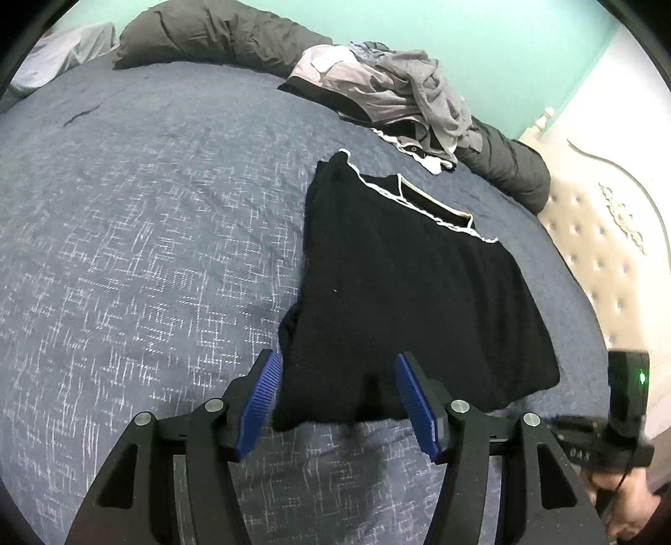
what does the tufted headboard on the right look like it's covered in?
it looks like it's covered in cream padded leather or something similar.
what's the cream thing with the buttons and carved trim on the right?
a bed headboard
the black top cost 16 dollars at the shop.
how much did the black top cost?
16 dollars
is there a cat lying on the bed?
no, there's no cat on the bed.
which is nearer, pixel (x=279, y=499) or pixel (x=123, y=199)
Pixel (x=279, y=499).
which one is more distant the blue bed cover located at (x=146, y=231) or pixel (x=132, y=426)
The blue bed cover located at (x=146, y=231).
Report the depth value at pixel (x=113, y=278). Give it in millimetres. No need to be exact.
~124 millimeters.
